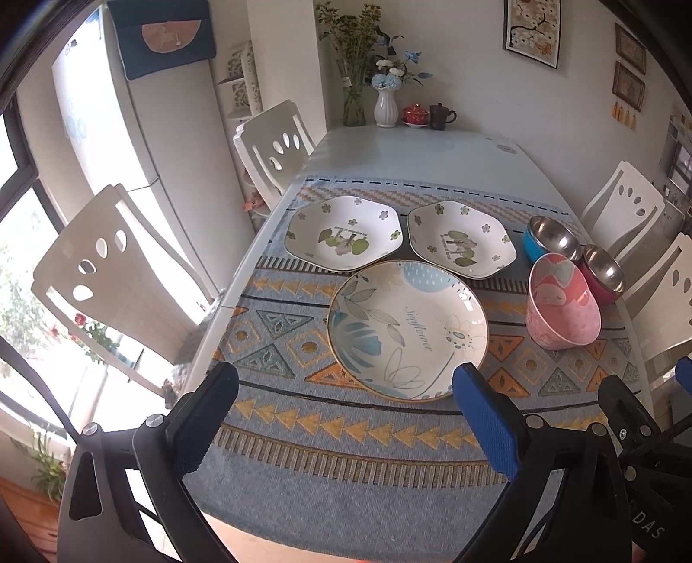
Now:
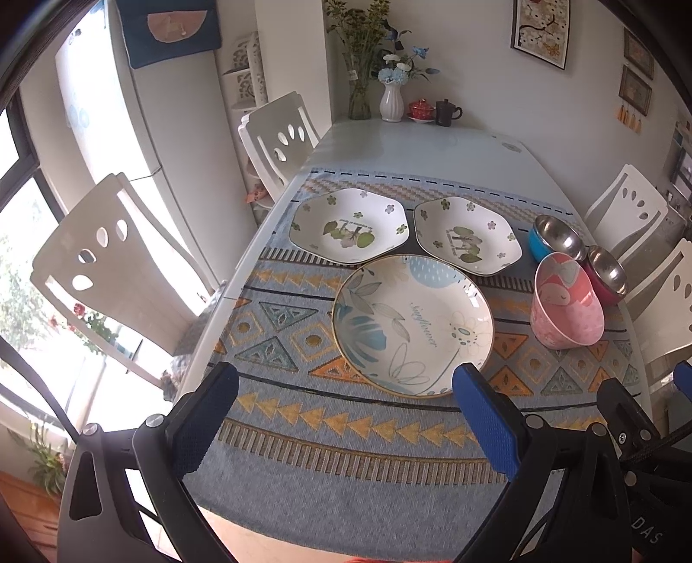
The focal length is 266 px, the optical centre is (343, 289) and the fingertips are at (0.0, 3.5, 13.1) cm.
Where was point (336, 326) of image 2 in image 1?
[331, 333]
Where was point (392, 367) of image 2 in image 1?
[388, 372]
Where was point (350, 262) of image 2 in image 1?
[345, 269]
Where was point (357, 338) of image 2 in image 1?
[352, 343]
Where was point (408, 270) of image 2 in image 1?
[403, 275]
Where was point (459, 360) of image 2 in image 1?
[457, 362]
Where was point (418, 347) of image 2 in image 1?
[413, 351]
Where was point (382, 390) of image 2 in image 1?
[377, 395]
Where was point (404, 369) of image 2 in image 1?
[399, 373]
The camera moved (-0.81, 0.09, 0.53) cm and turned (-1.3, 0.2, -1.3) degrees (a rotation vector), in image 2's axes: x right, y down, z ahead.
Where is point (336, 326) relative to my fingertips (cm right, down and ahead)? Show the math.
In image 1: (331, 333)
Lens distortion: small
Without the rotation = (331, 333) rotated by (1.3, -0.2, 1.3) degrees = (329, 327)
Disparity in x = 329 - 336 = -7 px, too small to triangulate
Depth ≈ 30.3 cm
Right of the camera = (x - centre x) * depth / focal length = (336 - 343) * 30.3 / 266 = -0.8 cm
Down from the camera = (y - centre y) * depth / focal length = (326 - 289) * 30.3 / 266 = 4.2 cm
From the fingertips = (right, down, depth) - fingertips = (-0.8, 4.2, 30.3) - (0.0, 3.5, 13.1) = (-0.8, 0.7, 17.2) cm
Between the fingers? no
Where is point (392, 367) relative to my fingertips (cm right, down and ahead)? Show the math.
In image 1: (388, 372)
Lens distortion: small
Without the rotation = (388, 372) rotated by (1.3, -0.2, 1.3) degrees = (385, 366)
Disparity in x = 385 - 392 = -7 px, too small to triangulate
Depth ≈ 29.2 cm
Right of the camera ≈ 5.7 cm
Down from the camera ≈ 8.9 cm
From the fingertips = (right, down, depth) - fingertips = (5.7, 8.9, 29.2) - (0.0, 3.5, 13.1) = (5.7, 5.4, 16.1) cm
Between the fingers? no
